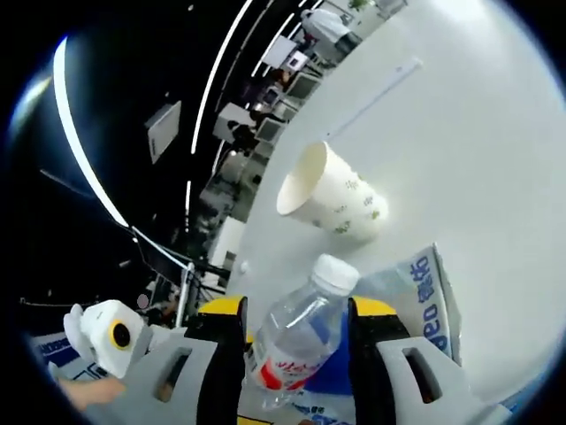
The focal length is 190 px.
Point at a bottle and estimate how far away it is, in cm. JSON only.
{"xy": [305, 332], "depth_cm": 10.4}
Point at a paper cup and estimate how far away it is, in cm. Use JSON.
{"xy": [332, 204], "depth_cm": 12.2}
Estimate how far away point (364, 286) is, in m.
0.130
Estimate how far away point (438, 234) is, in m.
0.100
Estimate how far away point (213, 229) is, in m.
4.918
